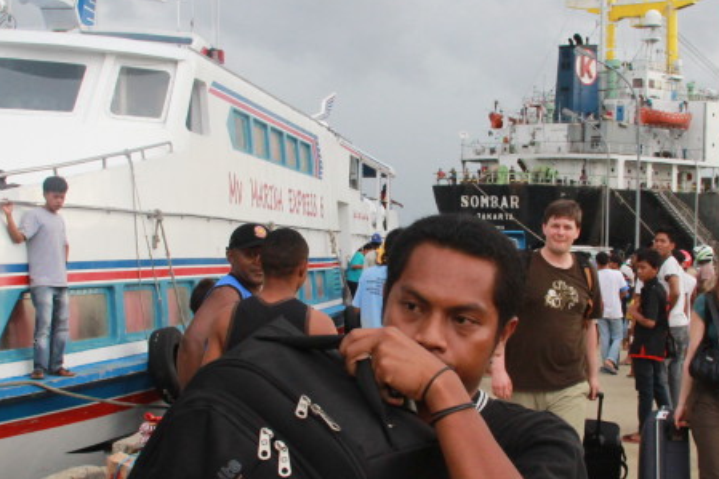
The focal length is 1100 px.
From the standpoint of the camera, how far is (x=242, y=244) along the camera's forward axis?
5.80 m

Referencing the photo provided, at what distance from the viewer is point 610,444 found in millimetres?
6595

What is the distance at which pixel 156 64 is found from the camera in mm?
10155

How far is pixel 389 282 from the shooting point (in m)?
1.86

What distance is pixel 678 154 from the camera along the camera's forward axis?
151 ft

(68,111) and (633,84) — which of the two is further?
(633,84)

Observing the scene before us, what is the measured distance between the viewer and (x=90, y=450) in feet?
29.3

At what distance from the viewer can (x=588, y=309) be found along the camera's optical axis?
6.13 meters

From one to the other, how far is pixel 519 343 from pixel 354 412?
4728mm

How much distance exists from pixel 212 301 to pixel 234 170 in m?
5.75

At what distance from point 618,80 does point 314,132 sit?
33.9m

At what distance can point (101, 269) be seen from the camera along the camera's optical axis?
29.3ft

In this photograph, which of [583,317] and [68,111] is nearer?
[583,317]

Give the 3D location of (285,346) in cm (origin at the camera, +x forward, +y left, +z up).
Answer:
(150, 10, -15)

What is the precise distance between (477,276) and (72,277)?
284 inches

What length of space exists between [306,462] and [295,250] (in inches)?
143

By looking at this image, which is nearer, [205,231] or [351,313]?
[351,313]

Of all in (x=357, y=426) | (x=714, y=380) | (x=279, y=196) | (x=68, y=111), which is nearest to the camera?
(x=357, y=426)

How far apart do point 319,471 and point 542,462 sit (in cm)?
47

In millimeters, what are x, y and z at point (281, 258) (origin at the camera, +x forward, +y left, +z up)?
(4979, 350, -88)

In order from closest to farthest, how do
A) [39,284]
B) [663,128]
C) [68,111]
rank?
[39,284] → [68,111] → [663,128]

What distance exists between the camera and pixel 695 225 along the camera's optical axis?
40668 millimetres

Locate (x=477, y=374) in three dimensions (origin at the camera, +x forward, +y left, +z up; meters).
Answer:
(1.77, -0.19, -0.22)
